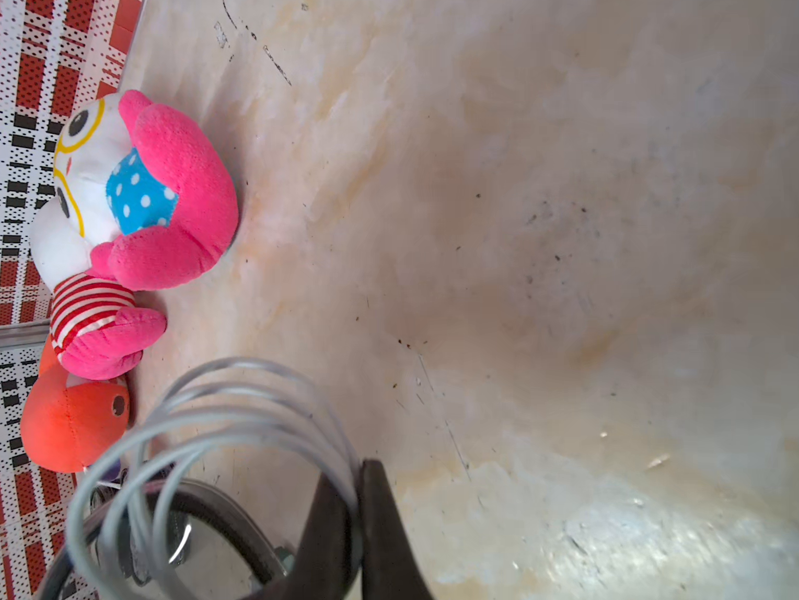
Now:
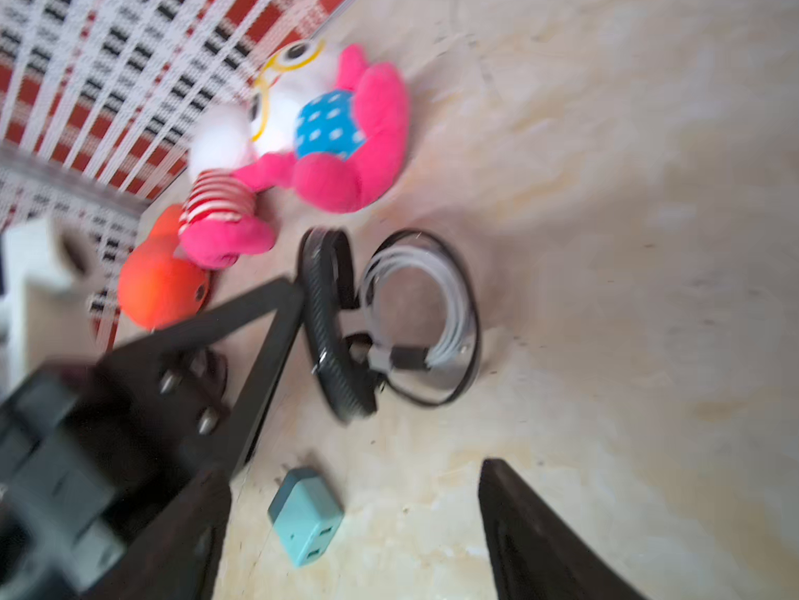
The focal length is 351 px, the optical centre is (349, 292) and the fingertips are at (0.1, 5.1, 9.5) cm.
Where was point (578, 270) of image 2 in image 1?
[427, 247]
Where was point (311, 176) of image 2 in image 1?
[130, 262]
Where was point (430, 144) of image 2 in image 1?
[257, 160]
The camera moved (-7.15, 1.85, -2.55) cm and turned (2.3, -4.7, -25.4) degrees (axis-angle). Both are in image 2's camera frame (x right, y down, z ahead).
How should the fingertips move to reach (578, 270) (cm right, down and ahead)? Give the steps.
Match in image 1: (427, 247)
Lens distortion: small
With the camera's turn undone = (427, 247) rotated by (-2.3, 4.7, 25.4) degrees = (466, 305)
Shift in x = 466 - 578 = -112 px
Pixels from centre = 466 - 349 = 117 px
Depth = (focal length · move right - pixels from centre · move ahead) / shift = (351 · (-7.15) - 117 · (-2.55)) / (-112) = (-2509.65 - (-298.35)) / (-112) = -2211.3 / (-112) = 19.7 cm
Right of the camera = (x - centre x) · depth / focal length = (578 - 349) · 19.7 / 351 = 12.9 cm
Down from the camera = (y - centre y) · depth / focal length = (270 - 292) · 19.7 / 351 = -1.2 cm
Offset = (right, down, depth) - fingertips = (12.9, -1.2, 19.7) - (0.1, 5.1, 9.5) = (12.8, -6.3, 10.2) cm
Between the fingers? no
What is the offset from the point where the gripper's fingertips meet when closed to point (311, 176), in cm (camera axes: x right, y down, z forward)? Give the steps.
Match in image 1: (130, 262)
Lens distortion: small
With the camera's turn undone = (130, 262) rotated by (-2.3, 4.7, 25.4) degrees = (197, 196)
Shift in x = 197 - 311 = -114 px
Pixels from centre = 197 - 349 = -152 px
Depth = (focal length · move right - pixels from centre · move ahead) / shift = (351 · (-7.15) - (-152) · (-2.55)) / (-114) = (-2509.65 - 387.6) / (-114) = -2897.25 / (-114) = 25.4 cm
Right of the camera ≈ -2.8 cm
Down from the camera ≈ -7.8 cm
Offset = (right, down, depth) - fingertips = (-2.8, -7.8, 25.4) - (0.1, 5.1, 9.5) = (-2.9, -12.9, 15.9) cm
Between the fingers? no
